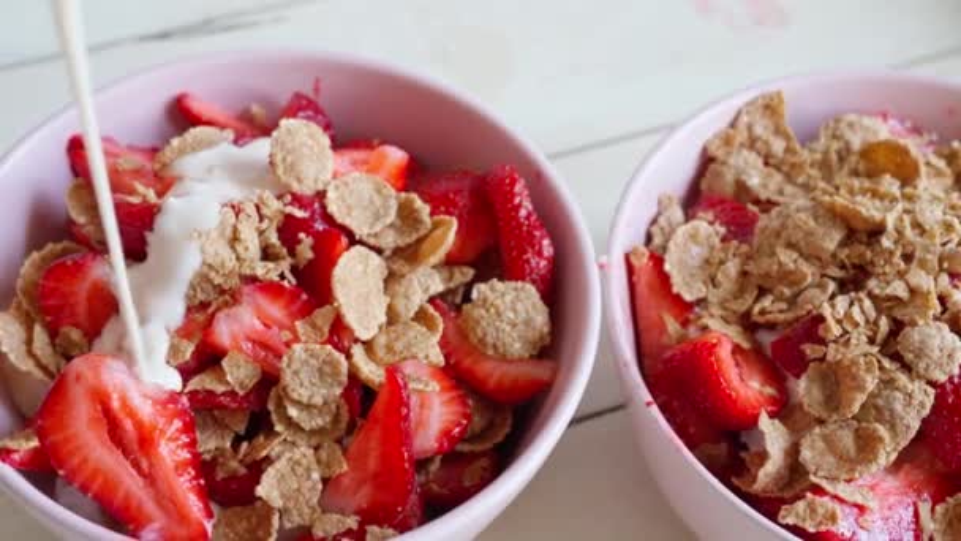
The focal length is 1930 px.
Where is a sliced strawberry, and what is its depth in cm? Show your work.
Position in the image: (378, 461)
Endpoints: (364, 522), (400, 372)
Span in pixels = √((400 − 364)² + (522 − 372)²) = 154 px
Actual span ≈ 3.5 cm
Distance from the camera = focal length × actual span / span in pixels = 1930 × 3.5 / 154 = 43.9 cm
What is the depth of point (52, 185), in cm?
47.6
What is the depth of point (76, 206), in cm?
46.8
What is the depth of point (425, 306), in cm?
46.1
